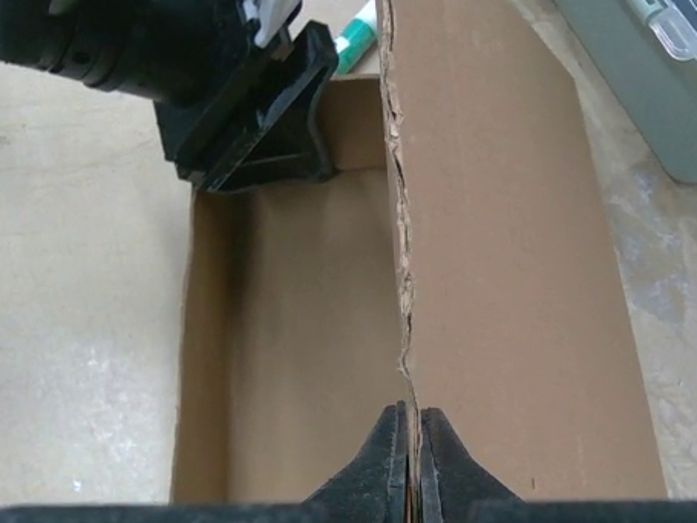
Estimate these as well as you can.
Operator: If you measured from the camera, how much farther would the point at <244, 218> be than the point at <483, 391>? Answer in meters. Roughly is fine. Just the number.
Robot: 0.24
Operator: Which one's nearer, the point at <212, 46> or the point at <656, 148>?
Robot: point at <212, 46>
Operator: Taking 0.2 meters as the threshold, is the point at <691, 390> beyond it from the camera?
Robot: Yes.
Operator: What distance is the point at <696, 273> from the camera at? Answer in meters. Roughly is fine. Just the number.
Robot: 0.37
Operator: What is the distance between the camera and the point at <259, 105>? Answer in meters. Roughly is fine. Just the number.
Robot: 0.30
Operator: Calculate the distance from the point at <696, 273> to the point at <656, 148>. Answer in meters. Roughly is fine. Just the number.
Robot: 0.08
